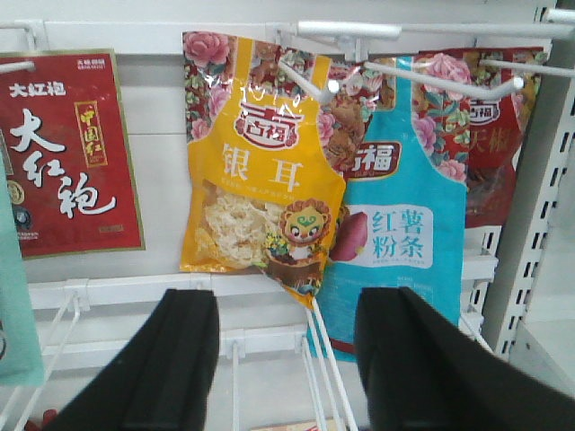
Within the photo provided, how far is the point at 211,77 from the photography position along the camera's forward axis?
0.456 m

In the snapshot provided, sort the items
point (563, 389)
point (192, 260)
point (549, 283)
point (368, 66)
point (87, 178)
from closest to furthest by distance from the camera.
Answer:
point (368, 66) < point (87, 178) < point (192, 260) < point (563, 389) < point (549, 283)

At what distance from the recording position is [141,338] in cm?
9.0

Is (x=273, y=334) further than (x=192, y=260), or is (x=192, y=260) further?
(x=273, y=334)

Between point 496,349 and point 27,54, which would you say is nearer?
point 27,54

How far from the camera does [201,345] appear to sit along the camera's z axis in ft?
0.311

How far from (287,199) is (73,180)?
22.2cm

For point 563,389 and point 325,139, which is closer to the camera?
point 325,139

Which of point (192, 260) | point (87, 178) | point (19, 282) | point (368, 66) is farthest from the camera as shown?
point (192, 260)

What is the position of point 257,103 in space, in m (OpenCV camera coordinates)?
(-0.030, -0.101, 0.446)

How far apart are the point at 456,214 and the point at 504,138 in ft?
0.413

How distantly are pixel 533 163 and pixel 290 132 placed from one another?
0.374 metres

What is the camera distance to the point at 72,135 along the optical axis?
17.43 inches

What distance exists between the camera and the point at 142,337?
0.091 metres

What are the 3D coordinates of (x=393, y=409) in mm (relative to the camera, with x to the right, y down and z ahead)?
(19, 36, 78)

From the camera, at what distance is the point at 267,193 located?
1.530 feet

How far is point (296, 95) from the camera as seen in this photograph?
1.440ft

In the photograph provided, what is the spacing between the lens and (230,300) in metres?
0.606

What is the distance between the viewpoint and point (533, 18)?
0.502 m

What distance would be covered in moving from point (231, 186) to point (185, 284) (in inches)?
6.21

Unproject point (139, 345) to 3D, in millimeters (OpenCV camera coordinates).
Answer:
(-29, 28, 88)

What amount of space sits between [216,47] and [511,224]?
0.492m

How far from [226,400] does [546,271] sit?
0.517 meters
